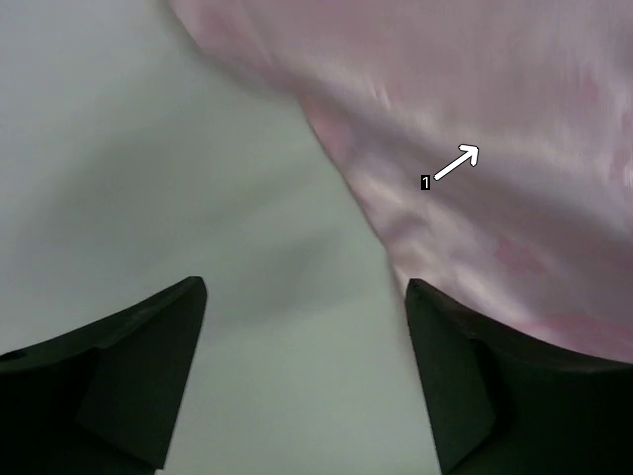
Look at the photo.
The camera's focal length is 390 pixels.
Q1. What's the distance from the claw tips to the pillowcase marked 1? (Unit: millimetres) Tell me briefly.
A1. Distance from the fingertips to the pillowcase marked 1: 108 mm.

